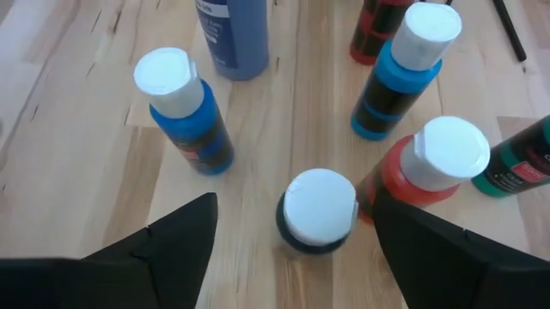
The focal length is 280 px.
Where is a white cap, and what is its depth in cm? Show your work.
Position in the image: (318, 210)
Endpoints: (319, 168), (319, 245)
Apparent size = 245 - 168 = 77 px
Physical size ~ 2.8 cm
Depth = focal length * physical size / apparent size = 280 * 2.8 / 77 = 10.2 cm
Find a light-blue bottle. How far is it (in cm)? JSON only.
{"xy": [404, 69], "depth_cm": 14.7}
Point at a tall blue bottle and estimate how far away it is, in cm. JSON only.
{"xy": [233, 35], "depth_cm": 19.1}
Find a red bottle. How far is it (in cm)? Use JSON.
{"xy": [425, 167], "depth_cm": 11.0}
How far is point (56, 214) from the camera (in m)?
0.196
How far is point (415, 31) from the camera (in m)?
0.128
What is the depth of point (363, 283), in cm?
17.7
